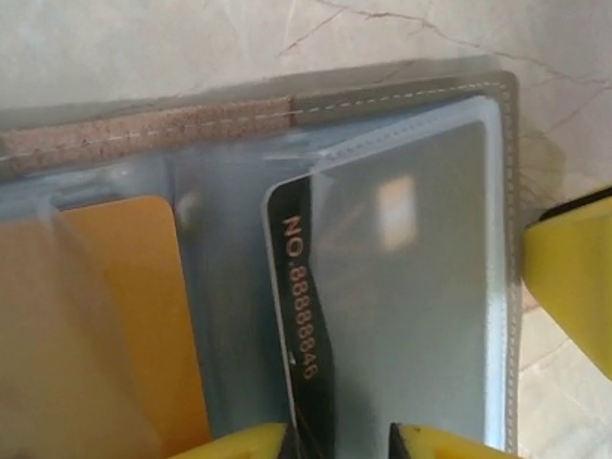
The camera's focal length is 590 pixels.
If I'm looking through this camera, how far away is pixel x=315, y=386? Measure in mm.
It's roughly 99 mm from the lens.
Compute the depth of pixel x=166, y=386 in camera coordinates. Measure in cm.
8.3 cm, roughly.
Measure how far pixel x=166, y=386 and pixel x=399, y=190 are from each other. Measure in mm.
approx 53 mm
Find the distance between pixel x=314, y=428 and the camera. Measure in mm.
Maybe 99 mm.
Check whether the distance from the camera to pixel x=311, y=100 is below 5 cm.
No.
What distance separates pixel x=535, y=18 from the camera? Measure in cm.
13.5 cm from the camera.
